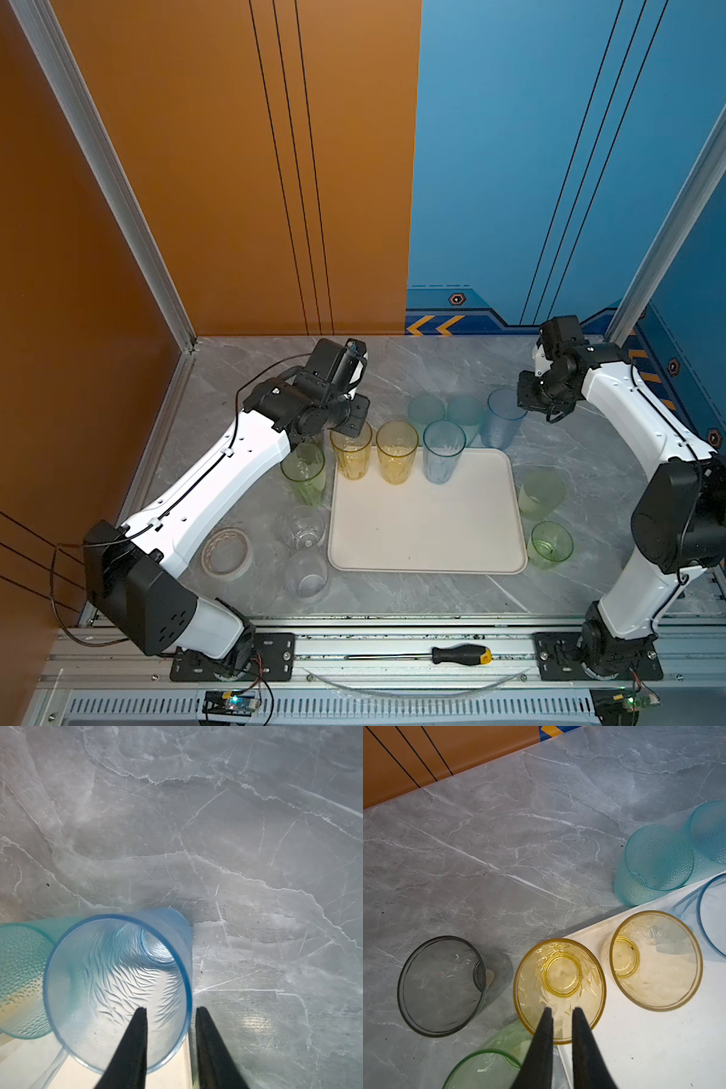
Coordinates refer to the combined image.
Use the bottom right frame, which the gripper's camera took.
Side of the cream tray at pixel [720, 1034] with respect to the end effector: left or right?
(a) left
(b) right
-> (b) right
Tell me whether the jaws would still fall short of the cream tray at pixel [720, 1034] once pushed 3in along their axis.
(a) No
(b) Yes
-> (b) Yes
